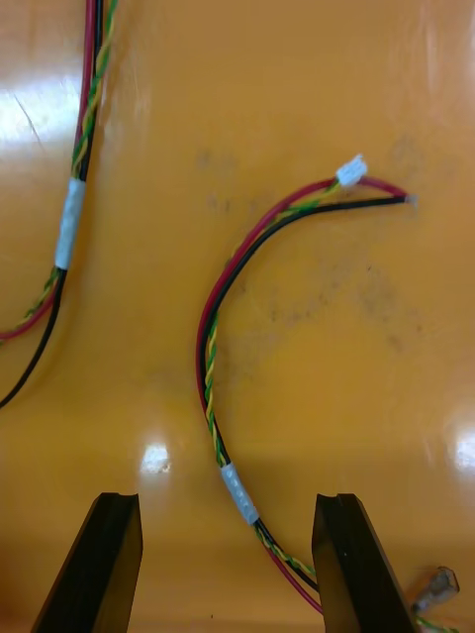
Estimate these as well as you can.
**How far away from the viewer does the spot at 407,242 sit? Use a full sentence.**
The spot at 407,242 sits 102 mm from the camera.

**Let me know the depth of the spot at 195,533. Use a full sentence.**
The spot at 195,533 has a depth from the camera of 137 mm.

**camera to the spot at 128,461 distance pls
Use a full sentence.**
The camera is separated from the spot at 128,461 by 130 mm.

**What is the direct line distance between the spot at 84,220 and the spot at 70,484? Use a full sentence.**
The segment joining the spot at 84,220 and the spot at 70,484 has a length of 92 mm.

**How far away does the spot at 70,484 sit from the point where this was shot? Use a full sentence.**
In camera coordinates, the spot at 70,484 has a depth of 135 mm.

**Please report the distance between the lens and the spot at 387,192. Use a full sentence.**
The spot at 387,192 appears at a camera distance of 99 mm.

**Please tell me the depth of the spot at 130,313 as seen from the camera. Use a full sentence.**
Looking through the camera, the spot at 130,313 is about 114 mm away.

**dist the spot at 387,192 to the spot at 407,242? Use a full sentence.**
The actual distance between the spot at 387,192 and the spot at 407,242 is close to 14 mm.

